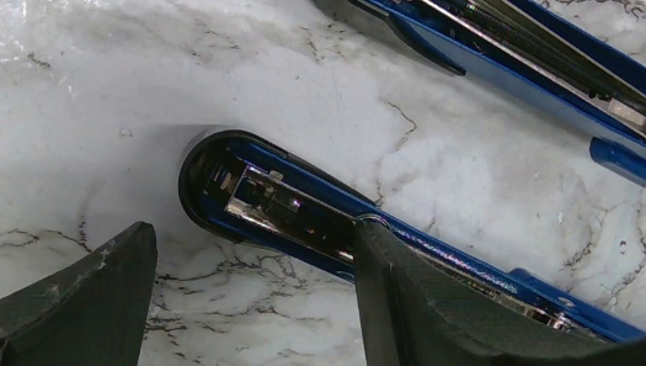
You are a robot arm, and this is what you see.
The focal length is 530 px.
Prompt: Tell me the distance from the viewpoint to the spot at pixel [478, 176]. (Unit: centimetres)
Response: 20 centimeters

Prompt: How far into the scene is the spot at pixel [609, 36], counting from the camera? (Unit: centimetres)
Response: 21 centimeters

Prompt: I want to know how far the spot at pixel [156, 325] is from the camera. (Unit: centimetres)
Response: 16 centimeters

